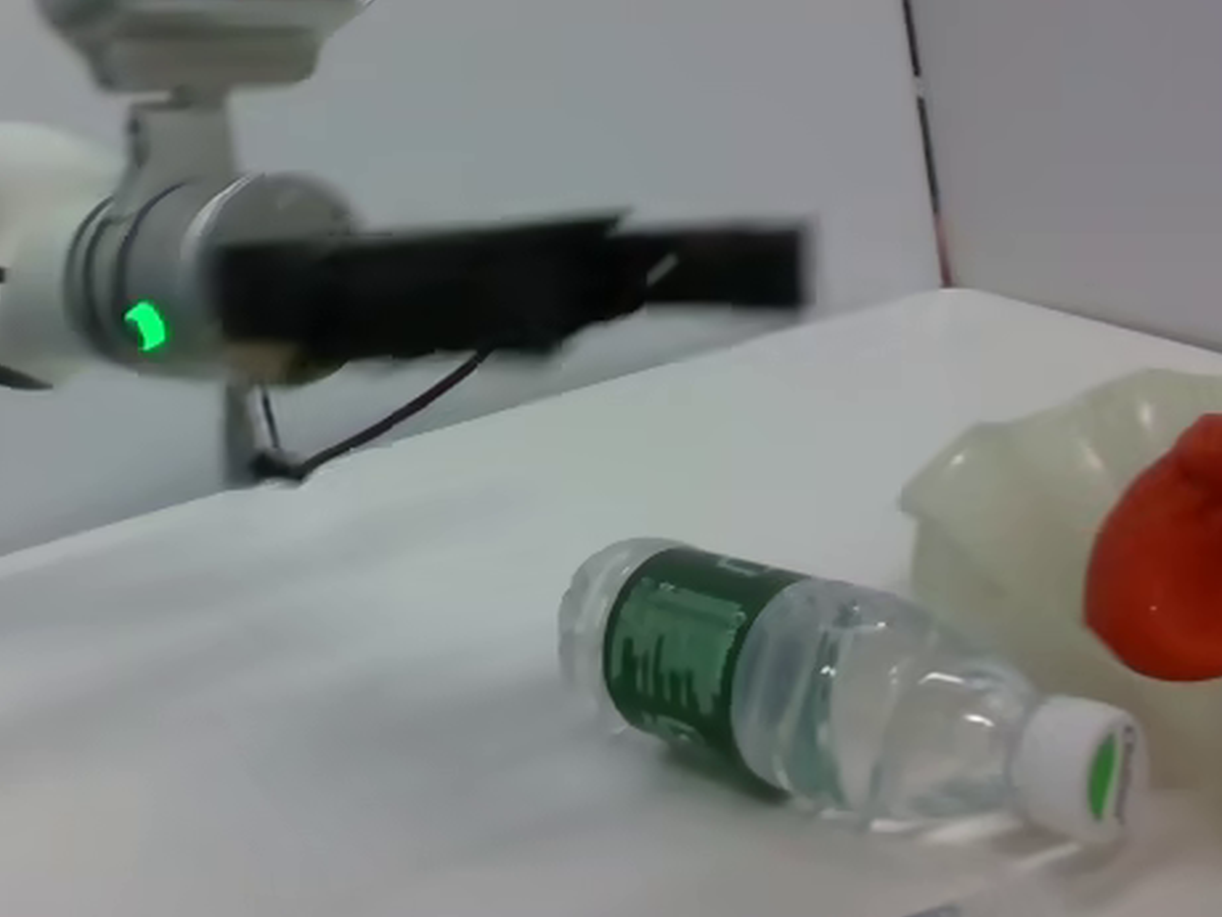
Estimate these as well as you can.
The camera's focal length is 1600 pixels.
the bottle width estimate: 6.3 cm.
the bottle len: 17.8 cm.
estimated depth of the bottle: 42.8 cm.
